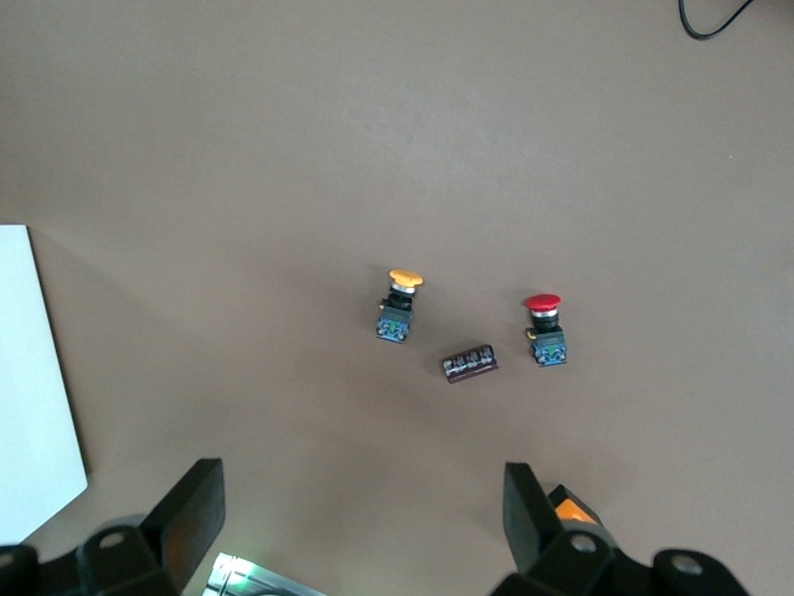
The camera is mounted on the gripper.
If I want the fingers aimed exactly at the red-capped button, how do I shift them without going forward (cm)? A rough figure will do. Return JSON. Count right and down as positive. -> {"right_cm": 17, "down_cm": -1}
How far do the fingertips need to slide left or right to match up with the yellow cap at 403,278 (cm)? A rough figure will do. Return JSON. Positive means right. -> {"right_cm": 2}
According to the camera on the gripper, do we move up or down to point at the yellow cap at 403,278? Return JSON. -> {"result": "up"}
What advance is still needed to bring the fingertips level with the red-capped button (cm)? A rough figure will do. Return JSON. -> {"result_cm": 38}
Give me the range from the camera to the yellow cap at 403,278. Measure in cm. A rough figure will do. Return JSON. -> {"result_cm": 54}
